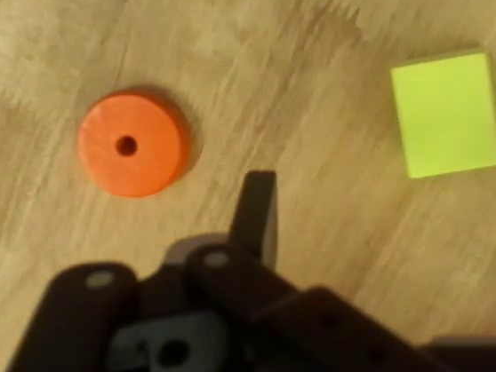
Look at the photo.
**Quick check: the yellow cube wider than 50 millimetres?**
no

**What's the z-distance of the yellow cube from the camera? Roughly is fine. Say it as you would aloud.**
one hundred ninety-two millimetres

